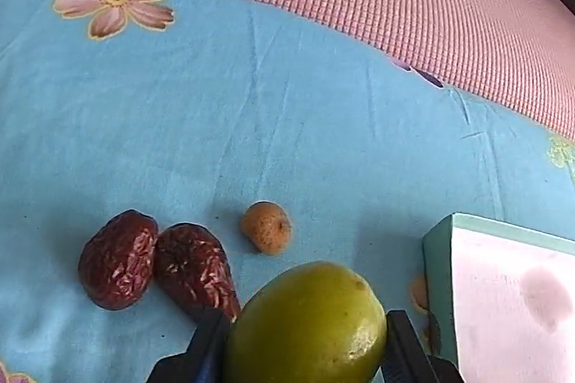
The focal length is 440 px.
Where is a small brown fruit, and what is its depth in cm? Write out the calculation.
Pixel: (266, 226)
Opposite edges: (247, 208), (286, 247)
Span in the image = sqrt((286 - 247)^2 + (247 - 208)^2) = 55 px
Physical span: about 2.7 cm
Distance from the camera = focal length * physical span / span in the image = 440 * 2.7 / 55 = 21.6 cm
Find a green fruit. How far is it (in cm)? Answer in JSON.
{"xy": [303, 356], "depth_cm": 9.4}
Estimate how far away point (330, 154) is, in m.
0.268
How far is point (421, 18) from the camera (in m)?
0.415
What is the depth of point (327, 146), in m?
0.271
